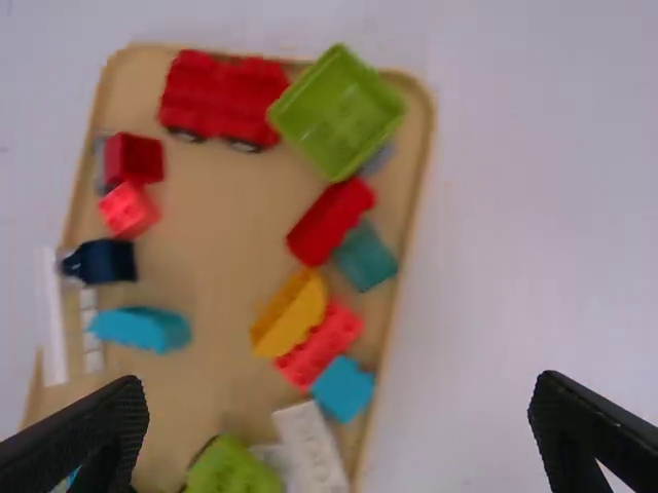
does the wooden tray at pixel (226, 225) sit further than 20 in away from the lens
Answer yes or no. no
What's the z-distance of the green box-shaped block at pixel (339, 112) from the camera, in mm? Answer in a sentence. From where the picture was taken, the green box-shaped block at pixel (339, 112) is about 253 mm away.
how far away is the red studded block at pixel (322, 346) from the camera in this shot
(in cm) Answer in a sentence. The estimated depth of the red studded block at pixel (322, 346) from the camera is 26.6 cm.
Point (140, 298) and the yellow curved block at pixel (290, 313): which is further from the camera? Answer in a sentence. Depth comparison of point (140, 298) and the yellow curved block at pixel (290, 313): the farther is point (140, 298).
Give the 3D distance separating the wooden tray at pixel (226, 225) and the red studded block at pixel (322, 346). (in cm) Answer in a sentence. In the real scene, the wooden tray at pixel (226, 225) and the red studded block at pixel (322, 346) are separated by 11.5 cm, point to point.
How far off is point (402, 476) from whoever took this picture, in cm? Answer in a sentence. From where the picture was taken, point (402, 476) is about 26.5 cm away.
